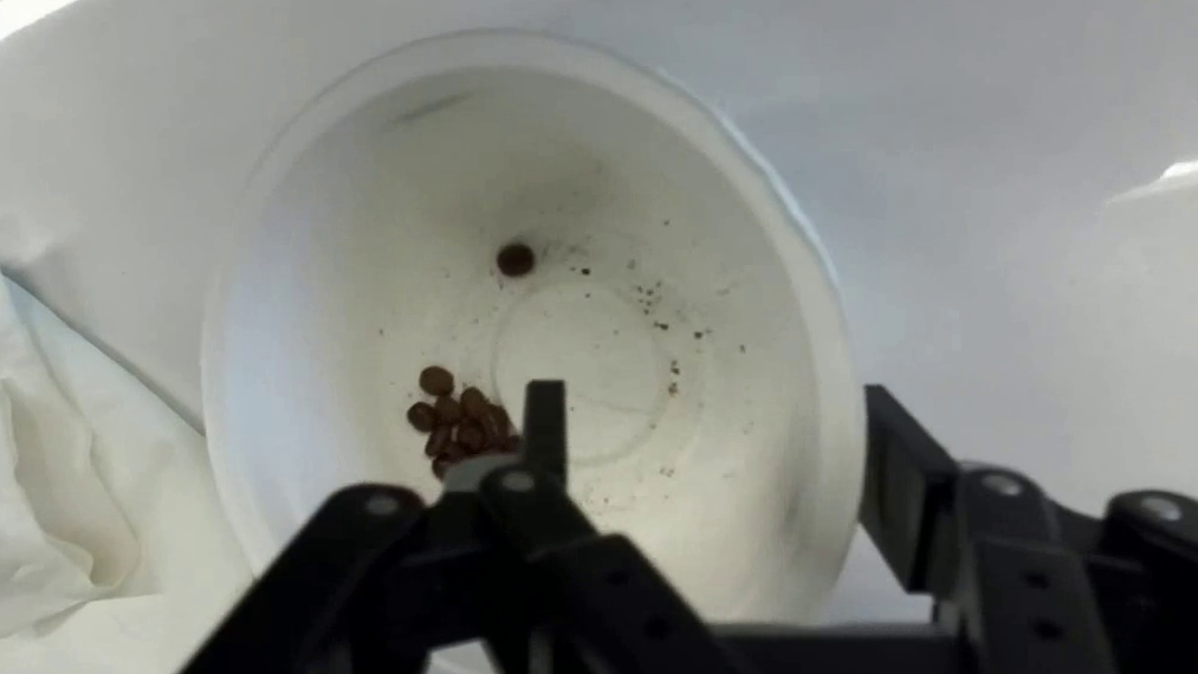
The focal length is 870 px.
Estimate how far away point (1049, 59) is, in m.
0.177
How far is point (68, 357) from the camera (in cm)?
29.8
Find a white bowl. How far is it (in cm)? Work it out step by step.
Position in the image: (496, 137)
Edges: (218, 283), (847, 350)
Span in pixels = √((847 - 218)² + (350 - 283)²) = 633 px
Physical span ≈ 12.4 cm
Depth = focal length × physical span / span in pixels = 870 × 12.4 / 633 = 17.0 cm
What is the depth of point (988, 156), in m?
0.185
